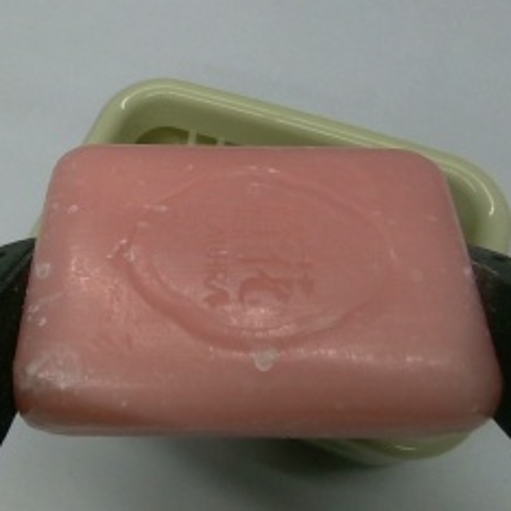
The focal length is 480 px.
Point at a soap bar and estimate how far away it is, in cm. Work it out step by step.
Location: (254, 306)
Edge pixels: (30, 288), (478, 295)
Span in pixels = sqrt((478 - 30)^2 + (295 - 288)^2) = 448 px
Real span: about 7.0 cm
Depth = focal length * real span / span in pixels = 480 * 7.0 / 448 = 7.5 cm
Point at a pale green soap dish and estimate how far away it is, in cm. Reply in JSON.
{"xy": [164, 112], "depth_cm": 15.2}
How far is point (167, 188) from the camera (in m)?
0.08
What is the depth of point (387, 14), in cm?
20.2
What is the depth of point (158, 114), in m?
0.15
